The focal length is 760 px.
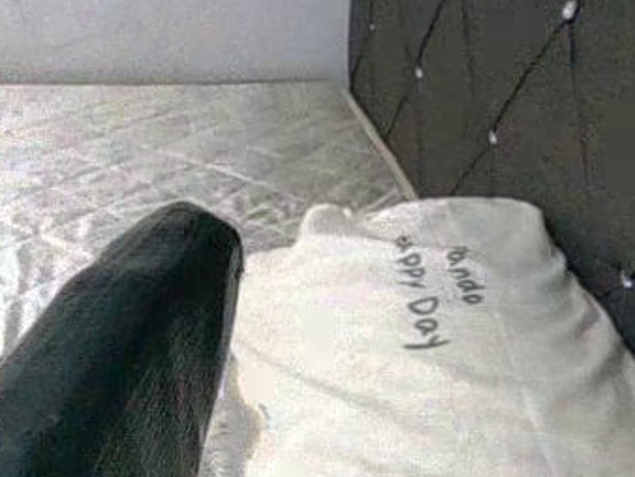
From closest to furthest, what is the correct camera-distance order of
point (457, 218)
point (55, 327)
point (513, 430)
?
point (55, 327)
point (513, 430)
point (457, 218)

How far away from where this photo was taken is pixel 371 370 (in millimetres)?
520

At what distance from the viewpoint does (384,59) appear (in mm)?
1223

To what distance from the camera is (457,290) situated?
59.1cm

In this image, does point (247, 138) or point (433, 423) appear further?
point (247, 138)

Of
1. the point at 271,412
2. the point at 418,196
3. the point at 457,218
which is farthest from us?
the point at 418,196

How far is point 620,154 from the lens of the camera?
0.60m

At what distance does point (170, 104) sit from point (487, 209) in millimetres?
815

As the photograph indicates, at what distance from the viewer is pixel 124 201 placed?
3.487 feet

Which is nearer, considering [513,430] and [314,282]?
[513,430]

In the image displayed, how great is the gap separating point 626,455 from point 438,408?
11.9 centimetres

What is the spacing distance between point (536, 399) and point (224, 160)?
795mm

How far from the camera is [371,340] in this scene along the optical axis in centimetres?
54.5

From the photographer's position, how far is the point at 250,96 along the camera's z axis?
55.99 inches

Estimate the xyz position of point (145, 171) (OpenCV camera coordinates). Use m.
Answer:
(-0.243, -0.097, 1.144)

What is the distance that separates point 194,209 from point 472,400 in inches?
16.72

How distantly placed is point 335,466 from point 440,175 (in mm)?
591

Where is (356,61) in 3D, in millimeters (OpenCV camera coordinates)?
(72, -326, 1400)

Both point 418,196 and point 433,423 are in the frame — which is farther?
point 418,196

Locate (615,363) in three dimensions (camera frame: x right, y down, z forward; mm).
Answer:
(209, 88, 520)

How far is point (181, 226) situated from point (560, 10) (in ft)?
2.18

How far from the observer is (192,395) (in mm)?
87

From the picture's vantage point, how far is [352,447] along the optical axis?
475 mm
